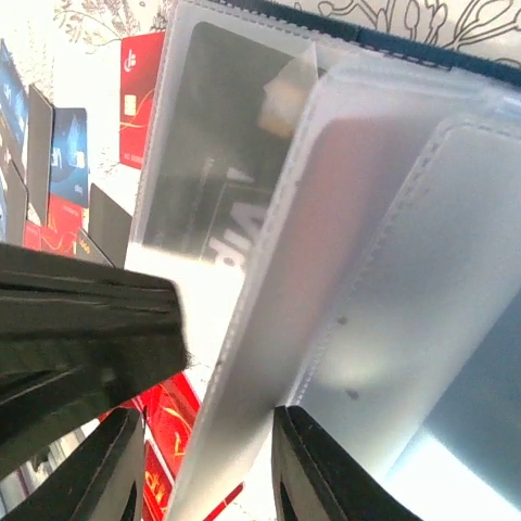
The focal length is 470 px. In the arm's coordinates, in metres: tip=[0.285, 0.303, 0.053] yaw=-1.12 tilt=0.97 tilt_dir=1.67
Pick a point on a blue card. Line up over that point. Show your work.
Blue card: pixel (70, 118)
Going straight down, the gripper lands at: (227, 425)
Offset right in the image ≈ -0.197 m
Offset up in the image ≈ 0.092 m
Image right, in the arm's axes = (cos(yaw), sin(yaw)) = (cos(-1.12), sin(-1.12)) = (0.436, -0.900)
Image up, in the arm's axes = (-sin(yaw), cos(yaw)) = (0.900, 0.436)
Move = offset right · image right + offset up · image up = -0.197 · (0.436, -0.900) + 0.092 · (0.900, 0.436) = (-0.003, 0.217) m
Target = tip + move = (0.285, 0.303) + (-0.003, 0.217) = (0.282, 0.520) m
Length of the move = √((-0.003)² + 0.217²) = 0.217 m
Already lined up (within 0.02 m)? 0.217 ≥ 0.02, so no
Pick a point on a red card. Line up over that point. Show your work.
Red card: pixel (140, 49)
Going straight down, the gripper lands at: (227, 425)
Offset right in the image ≈ -0.106 m
Offset up in the image ≈ 0.106 m
Image right, in the arm's axes = (cos(yaw), sin(yaw)) = (cos(-1.12), sin(-1.12)) = (0.436, -0.900)
Image up, in the arm's axes = (-sin(yaw), cos(yaw)) = (0.900, 0.436)
Move = offset right · image right + offset up · image up = -0.106 · (0.436, -0.900) + 0.106 · (0.900, 0.436) = (0.049, 0.142) m
Target = tip + move = (0.285, 0.303) + (0.049, 0.142) = (0.334, 0.445) m
Length of the move = √(0.049² + 0.142²) = 0.150 m
Already lined up (within 0.02 m)? 0.150 ≥ 0.02, so no
